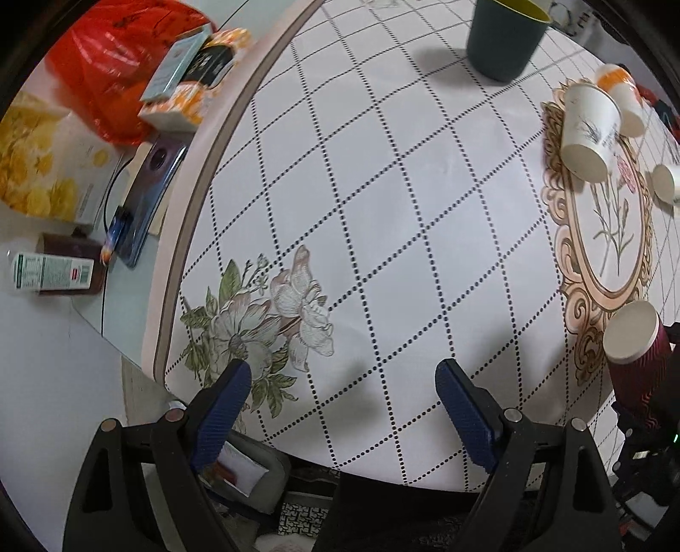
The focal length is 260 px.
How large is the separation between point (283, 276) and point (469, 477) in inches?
9.97

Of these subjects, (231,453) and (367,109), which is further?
(231,453)

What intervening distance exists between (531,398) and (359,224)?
21.4 centimetres

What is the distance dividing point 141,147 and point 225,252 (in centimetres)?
22.6

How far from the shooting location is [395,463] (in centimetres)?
18.9

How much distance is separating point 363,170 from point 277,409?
0.699 ft

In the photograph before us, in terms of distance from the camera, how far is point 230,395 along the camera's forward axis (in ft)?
0.294

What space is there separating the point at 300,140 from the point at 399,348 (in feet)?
0.638

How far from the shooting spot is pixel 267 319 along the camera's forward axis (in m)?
0.207

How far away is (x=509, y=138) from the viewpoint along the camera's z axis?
0.173 m

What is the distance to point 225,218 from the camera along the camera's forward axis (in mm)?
214

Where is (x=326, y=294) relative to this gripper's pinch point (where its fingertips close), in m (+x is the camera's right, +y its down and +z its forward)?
(-0.012, -0.031, 0.069)

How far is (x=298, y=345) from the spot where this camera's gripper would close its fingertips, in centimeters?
8.1

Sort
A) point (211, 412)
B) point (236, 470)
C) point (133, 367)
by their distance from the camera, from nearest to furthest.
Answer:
point (211, 412), point (133, 367), point (236, 470)

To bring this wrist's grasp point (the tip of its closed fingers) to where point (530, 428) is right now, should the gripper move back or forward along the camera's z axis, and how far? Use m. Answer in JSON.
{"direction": "back", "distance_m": 0.073}

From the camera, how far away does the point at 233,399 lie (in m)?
0.091

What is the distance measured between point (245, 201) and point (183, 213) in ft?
0.244

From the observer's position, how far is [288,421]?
203mm

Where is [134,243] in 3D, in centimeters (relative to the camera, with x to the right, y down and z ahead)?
(-24.0, -5.2, 22.9)

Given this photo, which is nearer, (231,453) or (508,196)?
(508,196)

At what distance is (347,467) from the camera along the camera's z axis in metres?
0.195

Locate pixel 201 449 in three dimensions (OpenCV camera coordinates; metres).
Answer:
(-0.043, 0.050, 0.061)

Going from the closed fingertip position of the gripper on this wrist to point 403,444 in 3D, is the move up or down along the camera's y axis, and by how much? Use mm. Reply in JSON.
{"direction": "down", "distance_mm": 97}

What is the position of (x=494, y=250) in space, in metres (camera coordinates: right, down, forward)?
(0.120, -0.030, 0.178)

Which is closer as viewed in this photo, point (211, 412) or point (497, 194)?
point (211, 412)

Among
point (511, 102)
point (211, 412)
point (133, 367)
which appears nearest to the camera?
point (211, 412)

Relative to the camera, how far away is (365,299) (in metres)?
0.194
